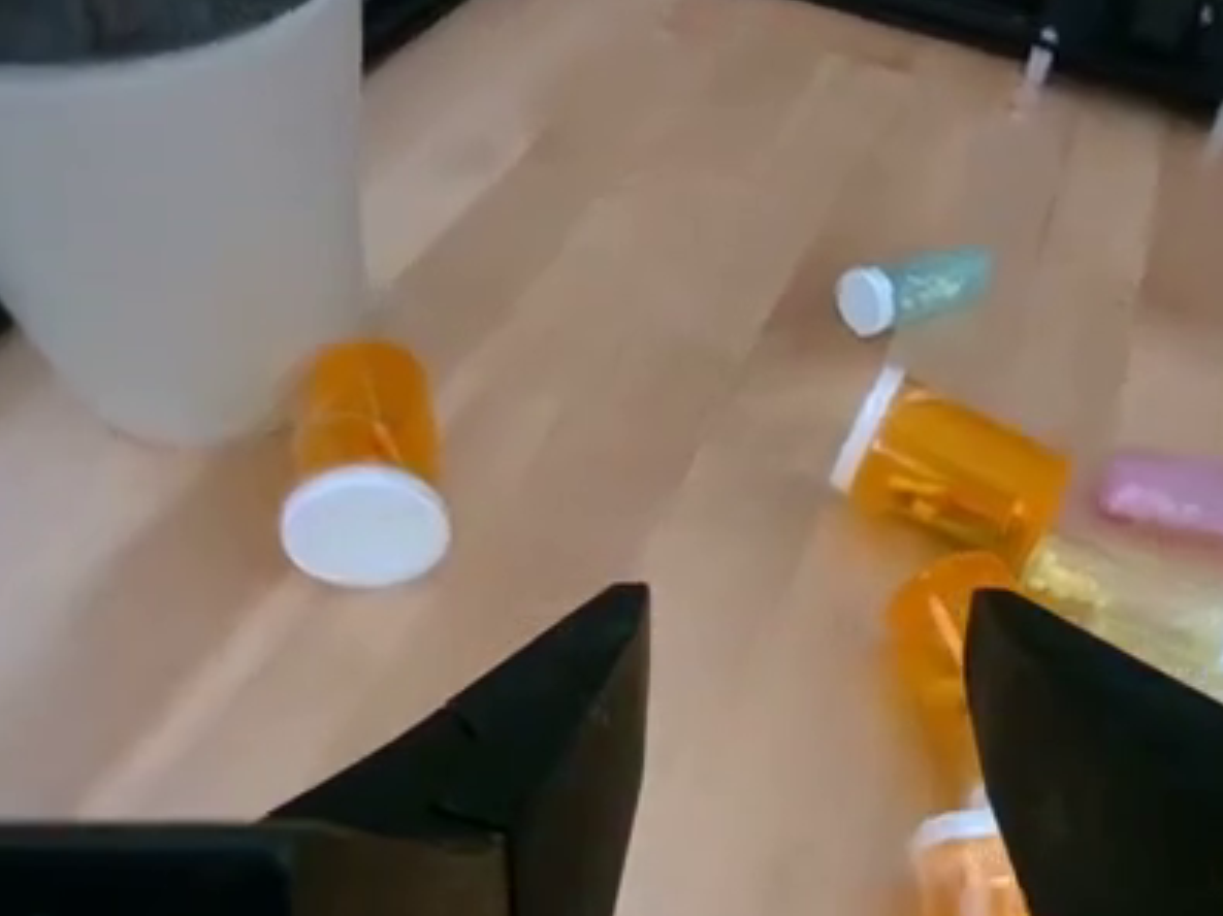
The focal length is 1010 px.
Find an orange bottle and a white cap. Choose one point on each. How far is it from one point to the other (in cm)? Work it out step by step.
Orange bottle: at (942, 468), depth ≈ 32.1 cm
White cap: at (363, 521), depth ≈ 28.3 cm
Difference across the image ≈ 17.2 cm
Depth difference = 32.1 - 28.3 = 3.8 cm
Distance = √(difference across the image² + depth difference²) = √(17.2² + 3.8²) = 17.6 cm
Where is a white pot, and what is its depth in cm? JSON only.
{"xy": [131, 181], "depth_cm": 24.3}
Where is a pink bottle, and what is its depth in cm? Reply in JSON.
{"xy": [1190, 496], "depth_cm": 34.3}
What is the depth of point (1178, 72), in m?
0.56
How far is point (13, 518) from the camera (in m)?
0.30
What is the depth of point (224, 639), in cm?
28.5
